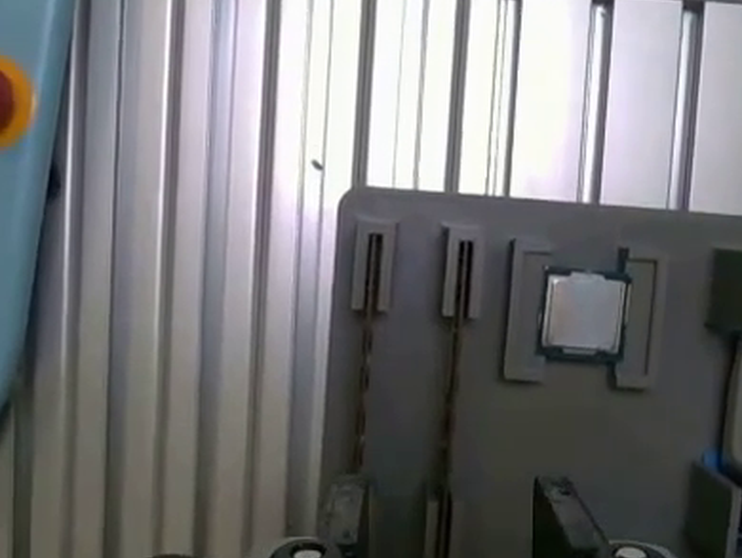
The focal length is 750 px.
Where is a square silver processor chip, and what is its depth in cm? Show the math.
Position in the image: (583, 301)
Edges: (579, 356), (587, 273)
Apparent span = √((587 - 579)² + (356 - 273)²) = 83 px
Actual span ≈ 3.4 cm
Distance from the camera = focal length · actual span / apparent span = 750 · 3.4 / 83 = 30.7 cm
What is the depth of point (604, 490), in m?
0.32
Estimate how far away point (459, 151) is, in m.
0.32
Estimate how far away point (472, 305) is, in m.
0.31
